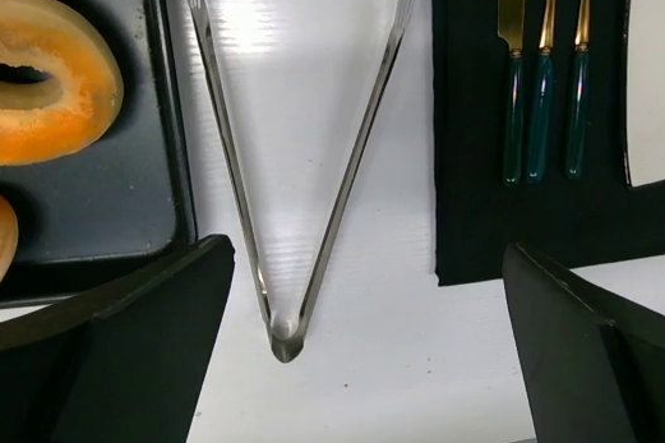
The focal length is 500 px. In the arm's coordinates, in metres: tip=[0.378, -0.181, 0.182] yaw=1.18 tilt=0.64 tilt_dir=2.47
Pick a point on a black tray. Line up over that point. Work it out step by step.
Black tray: at (102, 208)
Where the gripper would land: (321, 147)
Offset right in the picture ≈ -0.129 m
Offset up in the picture ≈ -0.034 m
Picture right, in the arm's axes = (cos(yaw), sin(yaw)) = (cos(1.18), sin(1.18)) = (0.381, 0.925)
Picture up, in the arm's axes = (-sin(yaw), cos(yaw)) = (-0.925, 0.381)
Move = offset right * picture right + offset up * picture up = -0.129 * (0.381, 0.925) + (-0.034) * (-0.925, 0.381) = (-0.018, -0.132) m
New position = tip + move = (0.378, -0.181) + (-0.018, -0.132) = (0.360, -0.313) m
Length of the move = sqrt((-0.018)^2 + (-0.132)^2) = 0.133 m
Lined up to begin with (within 0.02 m)? 0.133 >= 0.02, so no
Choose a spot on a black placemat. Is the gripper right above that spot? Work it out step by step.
Black placemat: at (585, 221)
Where the gripper would land: (321, 147)
Offset right in the picture ≈ 0.180 m
Offset up in the picture ≈ -0.056 m
Picture right, in the arm's axes = (cos(yaw), sin(yaw)) = (cos(1.18), sin(1.18)) = (0.381, 0.925)
Picture up, in the arm's axes = (-sin(yaw), cos(yaw)) = (-0.925, 0.381)
Move = offset right * picture right + offset up * picture up = 0.180 * (0.381, 0.925) + (-0.056) * (-0.925, 0.381) = (0.120, 0.145) m
New position = tip + move = (0.378, -0.181) + (0.120, 0.145) = (0.498, -0.036) m
Length of the move = sqrt(0.120^2 + 0.145^2) = 0.188 m
Lined up (within 0.02 m)? 0.188 >= 0.02, so no
